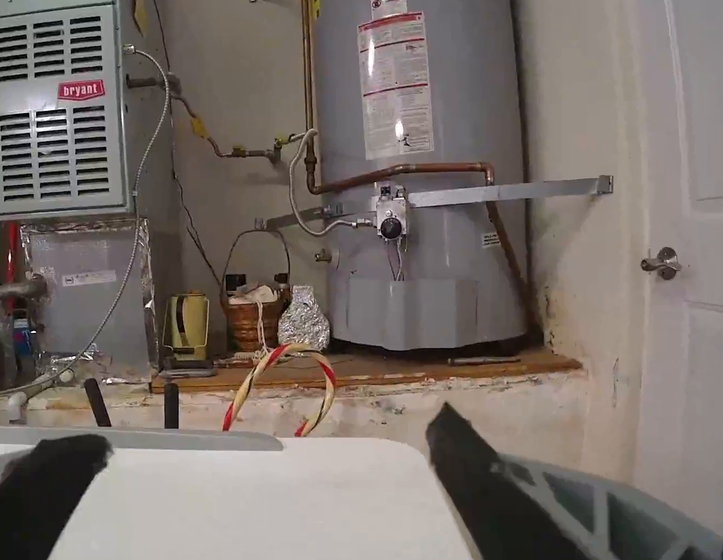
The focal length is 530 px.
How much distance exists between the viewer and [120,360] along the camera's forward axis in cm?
137.9

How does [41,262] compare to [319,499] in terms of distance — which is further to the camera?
[41,262]

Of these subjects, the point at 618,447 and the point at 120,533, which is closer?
the point at 120,533

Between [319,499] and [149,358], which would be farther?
[149,358]

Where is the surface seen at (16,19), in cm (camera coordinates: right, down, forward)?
(-83.2, -66.3, 112.9)

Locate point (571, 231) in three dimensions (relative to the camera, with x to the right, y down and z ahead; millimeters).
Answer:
(574, -135, 1492)

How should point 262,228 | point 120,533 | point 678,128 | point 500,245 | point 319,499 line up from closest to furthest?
point 120,533
point 319,499
point 678,128
point 500,245
point 262,228

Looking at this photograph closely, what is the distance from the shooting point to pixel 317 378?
1332 millimetres

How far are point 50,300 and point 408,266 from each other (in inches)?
39.13

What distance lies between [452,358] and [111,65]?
1.169m

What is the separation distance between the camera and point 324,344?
164.5 cm

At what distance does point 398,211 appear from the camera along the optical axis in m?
1.376

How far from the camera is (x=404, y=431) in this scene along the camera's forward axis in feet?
4.393

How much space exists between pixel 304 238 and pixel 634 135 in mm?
1102

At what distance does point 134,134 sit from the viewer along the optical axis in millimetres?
1262

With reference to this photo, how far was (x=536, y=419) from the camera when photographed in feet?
4.615

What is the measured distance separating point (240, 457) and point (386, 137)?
1202 mm

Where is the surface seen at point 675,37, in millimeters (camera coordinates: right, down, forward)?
(662, -505, 1088)

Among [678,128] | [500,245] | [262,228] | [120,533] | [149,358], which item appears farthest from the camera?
[262,228]

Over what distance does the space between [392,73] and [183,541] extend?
1.387 meters

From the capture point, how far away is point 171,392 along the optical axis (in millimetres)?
990

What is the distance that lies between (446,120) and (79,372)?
4.027 ft

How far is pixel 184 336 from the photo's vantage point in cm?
144.2
